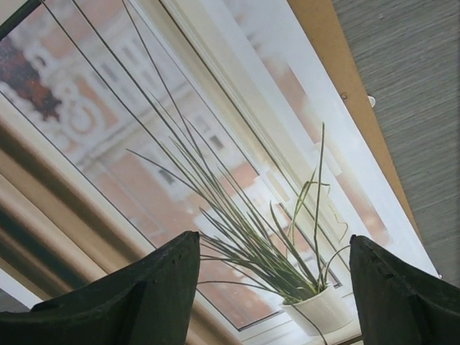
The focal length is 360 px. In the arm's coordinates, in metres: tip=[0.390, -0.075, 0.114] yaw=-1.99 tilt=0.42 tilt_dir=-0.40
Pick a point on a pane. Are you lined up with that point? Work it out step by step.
Pane: pixel (36, 67)
Going straight down, the gripper lands at: (276, 161)
Gap right in the image ~ -0.138 m
Gap up in the image ~ 0.058 m
Image right, in the arm's axes = (cos(yaw), sin(yaw)) = (cos(-1.99), sin(-1.99)) = (-0.407, -0.913)
Image up, in the arm's axes = (-sin(yaw), cos(yaw)) = (0.913, -0.407)
Move = gap right * image right + gap up * image up = -0.138 * (-0.407, -0.913) + 0.058 * (0.913, -0.407) = (0.109, 0.102) m
Target = tip + move = (0.390, -0.075) + (0.109, 0.102) = (0.499, 0.027) m
Length of the move = sqrt(0.109**2 + 0.102**2) = 0.149 m
Lined up (within 0.02 m)? 0.149 >= 0.02, so no
